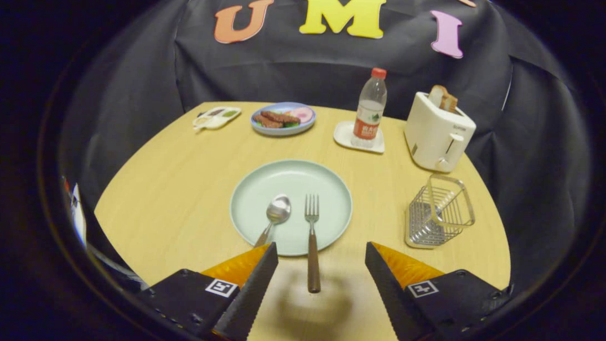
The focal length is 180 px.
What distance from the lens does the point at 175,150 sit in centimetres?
44.2

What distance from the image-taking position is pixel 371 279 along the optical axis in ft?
0.619

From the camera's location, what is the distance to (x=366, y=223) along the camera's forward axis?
0.270 meters

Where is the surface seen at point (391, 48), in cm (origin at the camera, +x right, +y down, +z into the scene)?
(32.8, -55.8, 47.1)

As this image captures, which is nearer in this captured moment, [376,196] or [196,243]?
[196,243]

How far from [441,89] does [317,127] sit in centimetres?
38.1

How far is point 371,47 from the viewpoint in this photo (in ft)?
1.632

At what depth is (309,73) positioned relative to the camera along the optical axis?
0.640 metres

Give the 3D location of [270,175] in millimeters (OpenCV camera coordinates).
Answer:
(-63, 12, 345)

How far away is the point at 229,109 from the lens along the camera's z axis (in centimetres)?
60.5

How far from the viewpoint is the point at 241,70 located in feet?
2.217

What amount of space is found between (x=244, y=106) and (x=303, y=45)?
381 millimetres

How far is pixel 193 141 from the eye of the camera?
47.5cm

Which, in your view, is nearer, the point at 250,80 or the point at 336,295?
the point at 336,295

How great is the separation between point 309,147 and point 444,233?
361mm

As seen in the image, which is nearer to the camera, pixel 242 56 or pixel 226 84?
pixel 242 56

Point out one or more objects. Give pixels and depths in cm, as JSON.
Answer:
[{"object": "small white tray", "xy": [347, 135], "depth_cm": 47.0}, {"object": "spoon", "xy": [274, 216], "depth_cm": 26.8}, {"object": "light wood desk", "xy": [187, 186], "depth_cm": 33.8}, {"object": "white toaster", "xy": [437, 133], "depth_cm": 29.3}]

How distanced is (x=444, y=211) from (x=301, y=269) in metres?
0.263
